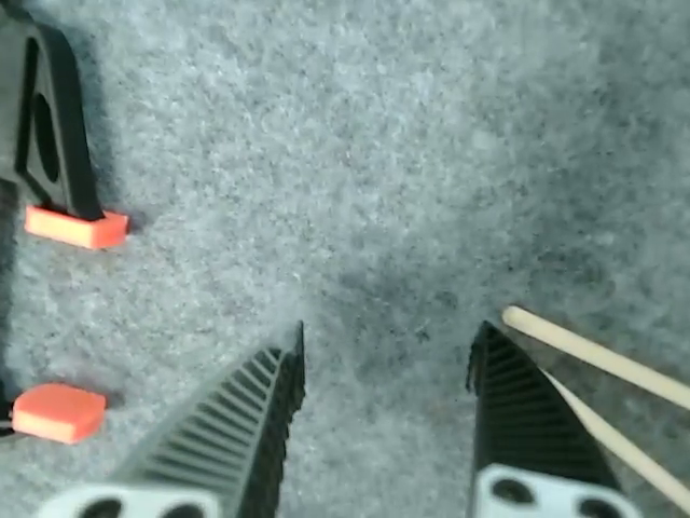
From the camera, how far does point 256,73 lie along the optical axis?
12.1cm

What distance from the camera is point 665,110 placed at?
12.1 cm

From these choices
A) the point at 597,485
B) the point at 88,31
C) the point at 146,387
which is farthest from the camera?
the point at 146,387

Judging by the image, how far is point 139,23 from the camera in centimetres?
11.8

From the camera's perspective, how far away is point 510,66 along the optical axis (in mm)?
119

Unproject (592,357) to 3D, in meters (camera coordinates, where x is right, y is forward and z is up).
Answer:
(0.067, 0.133, -0.026)

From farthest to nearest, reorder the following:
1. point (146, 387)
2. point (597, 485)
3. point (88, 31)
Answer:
point (146, 387) → point (88, 31) → point (597, 485)

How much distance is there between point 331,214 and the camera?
0.424 feet

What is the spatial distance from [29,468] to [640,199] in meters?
0.194

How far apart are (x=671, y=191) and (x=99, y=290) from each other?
155 mm

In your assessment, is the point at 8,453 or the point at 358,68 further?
the point at 8,453

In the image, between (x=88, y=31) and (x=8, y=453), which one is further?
(x=8, y=453)

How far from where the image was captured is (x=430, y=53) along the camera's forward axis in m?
0.119

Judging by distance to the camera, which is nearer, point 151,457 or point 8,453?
point 151,457

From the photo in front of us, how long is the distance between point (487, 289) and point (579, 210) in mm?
31

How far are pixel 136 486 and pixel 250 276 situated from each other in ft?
0.215

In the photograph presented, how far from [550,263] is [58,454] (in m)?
0.156

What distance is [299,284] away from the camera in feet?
0.440

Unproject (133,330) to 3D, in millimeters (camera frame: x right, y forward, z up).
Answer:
(-60, 138, -20)

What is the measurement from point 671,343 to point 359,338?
8.7 centimetres

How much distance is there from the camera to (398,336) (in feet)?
0.451

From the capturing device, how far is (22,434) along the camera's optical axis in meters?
0.136

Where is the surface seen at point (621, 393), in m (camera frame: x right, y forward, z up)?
(0.080, 0.141, -0.038)
